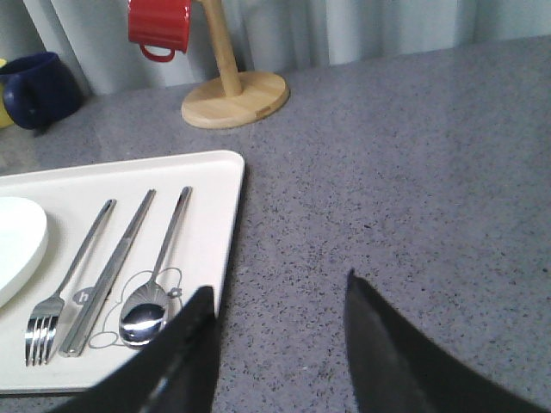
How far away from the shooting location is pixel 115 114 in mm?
615

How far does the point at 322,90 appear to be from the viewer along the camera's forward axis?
0.570m

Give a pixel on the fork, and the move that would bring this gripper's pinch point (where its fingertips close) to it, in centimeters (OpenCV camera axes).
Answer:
(45,315), offset (-17.1, 5.5, 19.8)

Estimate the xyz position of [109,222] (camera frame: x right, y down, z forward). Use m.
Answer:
(-0.159, 0.025, 0.414)

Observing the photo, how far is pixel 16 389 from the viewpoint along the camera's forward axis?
281 mm

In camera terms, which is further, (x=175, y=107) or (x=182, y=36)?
(x=175, y=107)

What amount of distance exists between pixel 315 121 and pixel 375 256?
23.0 centimetres

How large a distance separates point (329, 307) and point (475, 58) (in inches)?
17.26

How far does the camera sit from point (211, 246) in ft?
1.191

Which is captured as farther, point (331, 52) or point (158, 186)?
point (331, 52)

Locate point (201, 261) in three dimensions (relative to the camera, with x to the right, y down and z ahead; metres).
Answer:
(-0.059, 0.053, 0.351)

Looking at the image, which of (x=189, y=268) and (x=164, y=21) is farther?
(x=164, y=21)

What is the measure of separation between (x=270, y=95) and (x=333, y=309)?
1.127 ft

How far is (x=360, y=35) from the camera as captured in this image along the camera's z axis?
603 mm

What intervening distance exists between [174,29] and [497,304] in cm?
42.6

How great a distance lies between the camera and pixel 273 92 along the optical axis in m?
0.563

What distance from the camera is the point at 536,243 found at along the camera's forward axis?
31.0cm

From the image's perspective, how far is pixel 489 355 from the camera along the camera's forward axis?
0.250 m

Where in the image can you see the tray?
(211,219)
